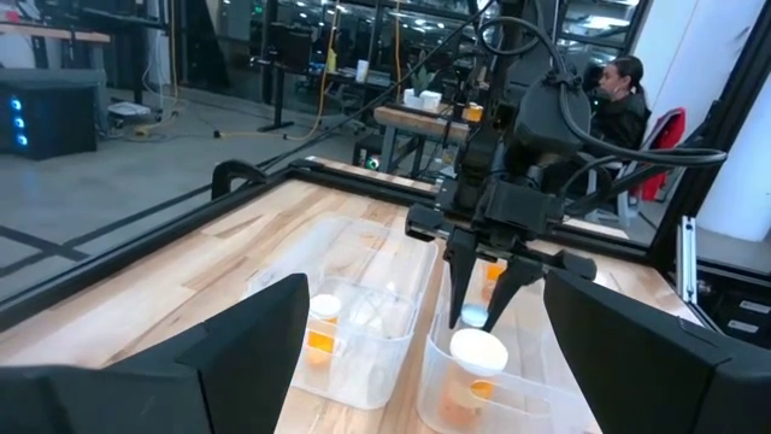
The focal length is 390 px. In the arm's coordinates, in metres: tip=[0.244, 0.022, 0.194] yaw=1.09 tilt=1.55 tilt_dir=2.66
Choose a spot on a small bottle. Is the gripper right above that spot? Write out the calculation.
Small bottle: pixel (477, 350)
Where the gripper would land: below the image
Offset right in the image ≈ 0.087 m
Offset up in the image ≈ 0.156 m
Image right, in the arm's axes = (cos(yaw), sin(yaw)) = (cos(1.09), sin(1.09)) = (0.462, 0.887)
Image up, in the arm's axes = (-sin(yaw), cos(yaw)) = (-0.887, 0.462)
Move = offset right · image right + offset up · image up = 0.087 · (0.462, 0.887) + 0.156 · (-0.887, 0.462) = (-0.098, 0.149) m
Goal = tip + move = (0.244, 0.022) + (-0.098, 0.149) = (0.146, 0.171) m
Distance to move = √((-0.098)² + 0.149²) = 0.178 m
Lined up (within 0.02 m)? 0.178 ≥ 0.02, so no
